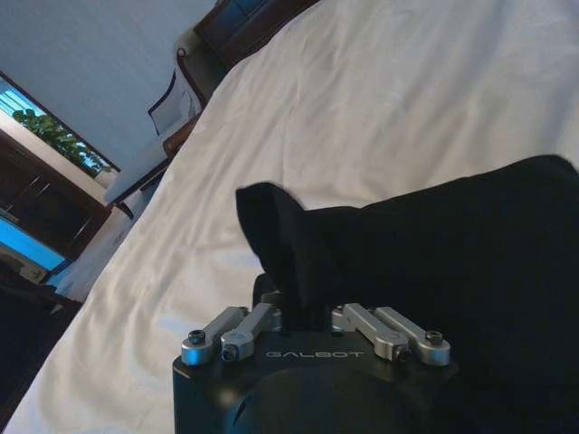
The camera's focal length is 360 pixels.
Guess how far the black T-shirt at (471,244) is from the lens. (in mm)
The camera is 225 mm from the black T-shirt at (471,244).

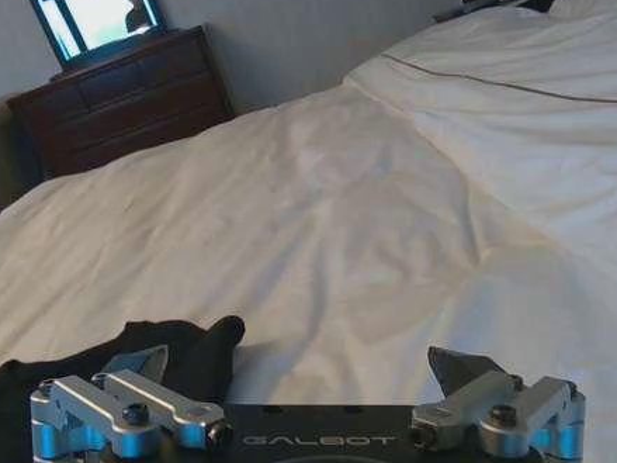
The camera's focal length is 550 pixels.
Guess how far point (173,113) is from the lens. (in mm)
The camera is 3073 mm from point (173,113).

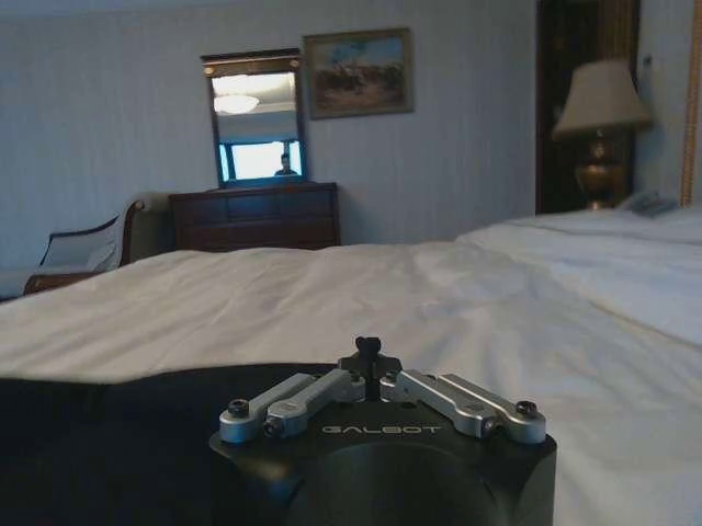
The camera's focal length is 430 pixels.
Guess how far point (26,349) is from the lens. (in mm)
The camera is 575 mm from point (26,349).

